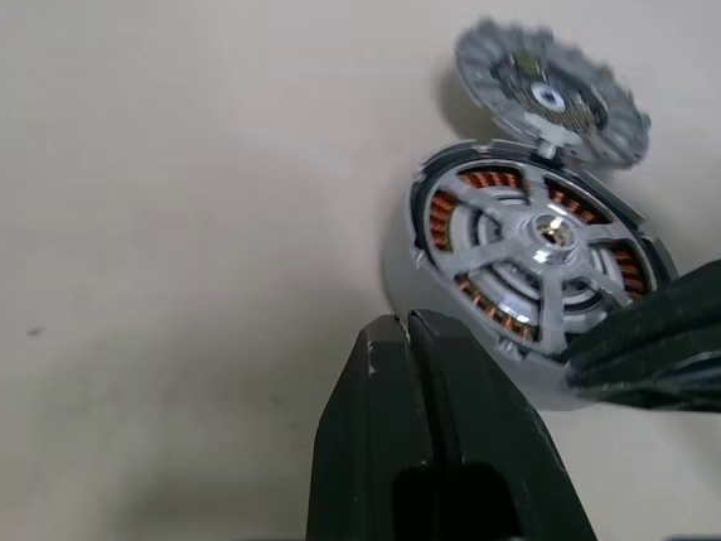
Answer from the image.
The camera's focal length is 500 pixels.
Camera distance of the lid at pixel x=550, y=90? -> about 8.3 inches
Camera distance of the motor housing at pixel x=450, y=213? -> about 5.9 inches
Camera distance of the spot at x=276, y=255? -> about 6.0 inches
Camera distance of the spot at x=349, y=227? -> about 6.6 inches
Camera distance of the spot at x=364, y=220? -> about 6.8 inches
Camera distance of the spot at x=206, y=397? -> about 4.9 inches
